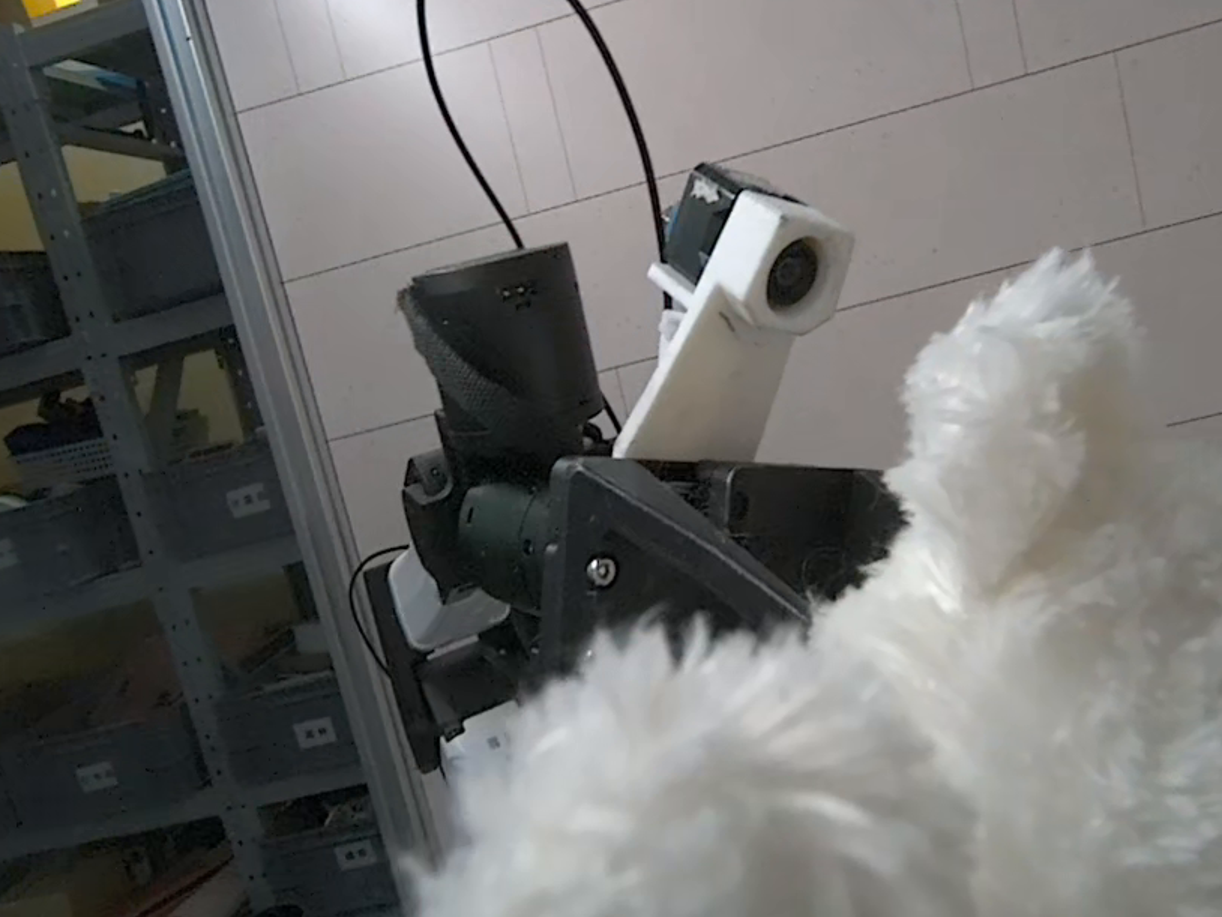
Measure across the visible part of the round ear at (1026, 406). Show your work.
Physical span: about 3.4 cm
Edges: (910, 512), (1131, 311)
Apparent span = sqrt((1131 - 910)^2 + (512 - 311)^2) = 299 px
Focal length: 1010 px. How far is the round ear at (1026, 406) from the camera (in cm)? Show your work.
Distance from the camera = focal length * physical span / apparent span = 1010 * 3.4 / 299 = 11.5 cm
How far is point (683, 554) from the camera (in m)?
0.245
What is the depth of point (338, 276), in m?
0.787
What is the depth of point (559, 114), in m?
0.754
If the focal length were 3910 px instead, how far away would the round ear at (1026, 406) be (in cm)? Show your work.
Distance from the camera = focal length * physical span / apparent span = 3910 * 3.4 / 299 = 44.5 cm
